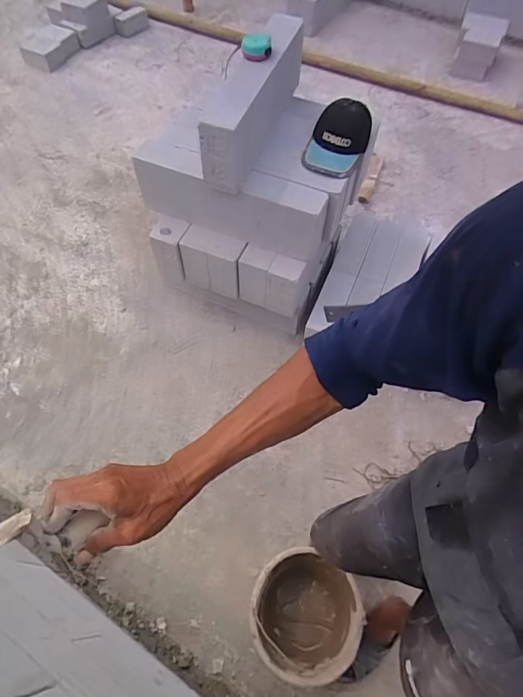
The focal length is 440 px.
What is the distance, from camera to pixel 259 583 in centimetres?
113.5

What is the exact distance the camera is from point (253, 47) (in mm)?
1282

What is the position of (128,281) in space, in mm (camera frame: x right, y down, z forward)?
(-579, -293, 1933)

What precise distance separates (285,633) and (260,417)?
1.066m

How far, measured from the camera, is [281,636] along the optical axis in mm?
1234

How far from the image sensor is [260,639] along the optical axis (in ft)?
3.561

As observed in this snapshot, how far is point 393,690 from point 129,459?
102.2 cm

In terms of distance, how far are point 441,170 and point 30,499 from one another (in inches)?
96.06

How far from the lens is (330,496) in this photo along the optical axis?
4.789ft

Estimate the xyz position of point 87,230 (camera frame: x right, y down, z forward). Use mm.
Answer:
(-827, -563, 2108)

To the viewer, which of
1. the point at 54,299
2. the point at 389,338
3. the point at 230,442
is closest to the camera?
the point at 389,338

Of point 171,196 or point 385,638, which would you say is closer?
point 385,638

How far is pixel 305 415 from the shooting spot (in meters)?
0.470

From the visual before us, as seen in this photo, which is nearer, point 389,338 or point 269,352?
point 389,338

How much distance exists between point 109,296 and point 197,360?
1.673 feet

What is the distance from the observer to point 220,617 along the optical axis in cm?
126.6

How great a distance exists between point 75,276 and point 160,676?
4.995 feet

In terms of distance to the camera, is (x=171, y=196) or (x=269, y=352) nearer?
(x=171, y=196)

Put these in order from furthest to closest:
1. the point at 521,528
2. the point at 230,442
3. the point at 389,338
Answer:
the point at 230,442 > the point at 389,338 > the point at 521,528

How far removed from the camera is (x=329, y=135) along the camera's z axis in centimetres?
136.6

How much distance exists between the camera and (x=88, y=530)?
16.94 inches

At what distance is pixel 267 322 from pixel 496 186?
1622mm

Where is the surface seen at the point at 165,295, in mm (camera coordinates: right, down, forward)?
(-409, -228, 1892)
